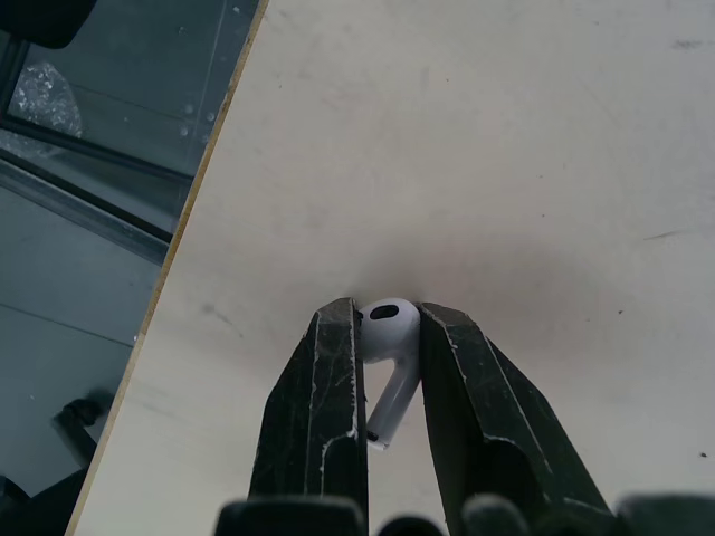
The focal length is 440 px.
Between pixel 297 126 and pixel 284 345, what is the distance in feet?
0.166

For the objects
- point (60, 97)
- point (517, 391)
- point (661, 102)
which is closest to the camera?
point (517, 391)

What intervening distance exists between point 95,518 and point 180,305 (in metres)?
0.071

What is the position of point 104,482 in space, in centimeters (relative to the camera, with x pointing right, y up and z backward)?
(-7.0, -5.8, -11.8)

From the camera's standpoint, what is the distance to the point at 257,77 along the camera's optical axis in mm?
92

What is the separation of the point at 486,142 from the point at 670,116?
0.123 feet

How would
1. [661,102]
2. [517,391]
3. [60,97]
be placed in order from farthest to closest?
[60,97] > [661,102] > [517,391]

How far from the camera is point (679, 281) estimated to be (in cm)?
9.5

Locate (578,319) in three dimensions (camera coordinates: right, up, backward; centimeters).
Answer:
(4.9, -1.1, -9.8)

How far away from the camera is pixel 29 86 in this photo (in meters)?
0.778

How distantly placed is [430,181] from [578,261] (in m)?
0.037

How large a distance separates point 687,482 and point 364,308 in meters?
0.089

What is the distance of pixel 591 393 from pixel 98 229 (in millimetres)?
834

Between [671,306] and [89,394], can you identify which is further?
[89,394]

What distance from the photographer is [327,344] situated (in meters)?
0.076

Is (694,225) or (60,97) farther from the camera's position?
(60,97)

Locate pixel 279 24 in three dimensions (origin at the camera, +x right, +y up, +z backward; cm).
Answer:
(-1.7, 5.1, -9.0)

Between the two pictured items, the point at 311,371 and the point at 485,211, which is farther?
the point at 485,211

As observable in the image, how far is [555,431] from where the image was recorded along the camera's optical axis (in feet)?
0.203

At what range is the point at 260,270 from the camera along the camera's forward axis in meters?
0.101

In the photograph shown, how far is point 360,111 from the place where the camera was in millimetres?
93

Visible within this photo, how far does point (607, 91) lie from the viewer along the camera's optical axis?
0.291 feet

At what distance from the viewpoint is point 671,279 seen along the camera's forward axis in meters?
0.095
